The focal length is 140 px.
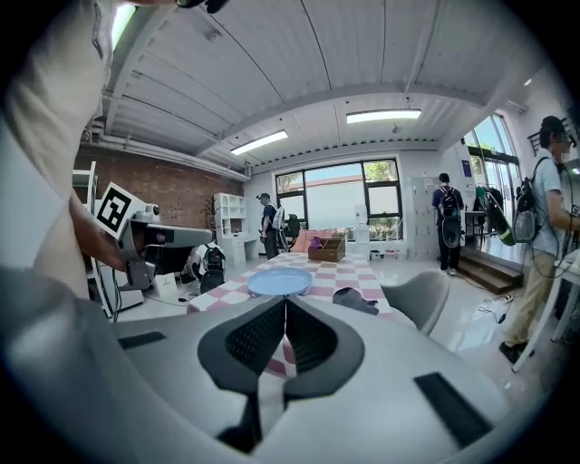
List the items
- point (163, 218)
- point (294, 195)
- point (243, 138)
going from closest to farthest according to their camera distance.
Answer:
point (163, 218) → point (243, 138) → point (294, 195)

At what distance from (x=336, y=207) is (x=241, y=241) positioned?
274.0 centimetres

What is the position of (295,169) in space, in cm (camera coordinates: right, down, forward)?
(22.0, -176.6, 391.0)

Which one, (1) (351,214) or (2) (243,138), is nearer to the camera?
(2) (243,138)

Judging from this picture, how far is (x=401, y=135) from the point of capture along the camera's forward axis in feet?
7.602

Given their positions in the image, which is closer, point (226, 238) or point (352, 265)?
point (352, 265)

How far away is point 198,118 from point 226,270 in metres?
3.151

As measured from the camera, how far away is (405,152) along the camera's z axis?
2.624 meters

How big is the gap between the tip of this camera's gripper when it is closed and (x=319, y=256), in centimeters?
73.2

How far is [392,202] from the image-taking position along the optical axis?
122.63 inches

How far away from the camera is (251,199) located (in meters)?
4.393

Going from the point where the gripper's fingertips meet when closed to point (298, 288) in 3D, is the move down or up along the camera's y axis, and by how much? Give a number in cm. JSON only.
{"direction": "down", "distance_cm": 16.1}

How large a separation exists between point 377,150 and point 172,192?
4.930m

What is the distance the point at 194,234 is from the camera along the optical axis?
19.2 cm

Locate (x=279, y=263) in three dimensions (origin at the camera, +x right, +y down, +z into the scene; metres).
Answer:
(-0.055, 0.212, 0.822)

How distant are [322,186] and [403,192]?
7.250ft

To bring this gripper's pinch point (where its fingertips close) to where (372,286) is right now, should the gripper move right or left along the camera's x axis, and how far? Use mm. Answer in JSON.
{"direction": "right", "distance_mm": 307}

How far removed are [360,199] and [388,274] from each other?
209.5cm

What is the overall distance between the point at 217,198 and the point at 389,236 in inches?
181.85

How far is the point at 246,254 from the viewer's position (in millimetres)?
4134

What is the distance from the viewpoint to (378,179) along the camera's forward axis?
125.88 inches

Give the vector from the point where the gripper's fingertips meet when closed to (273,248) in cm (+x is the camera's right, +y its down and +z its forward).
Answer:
(-30.0, 34.9, 260.5)

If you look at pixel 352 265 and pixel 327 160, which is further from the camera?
pixel 327 160

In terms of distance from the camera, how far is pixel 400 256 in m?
2.716

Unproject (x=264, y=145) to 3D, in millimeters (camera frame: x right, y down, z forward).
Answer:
(-581, -1989, 2946)

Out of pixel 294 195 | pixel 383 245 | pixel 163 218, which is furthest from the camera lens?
pixel 294 195

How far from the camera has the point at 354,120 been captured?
1.649 m
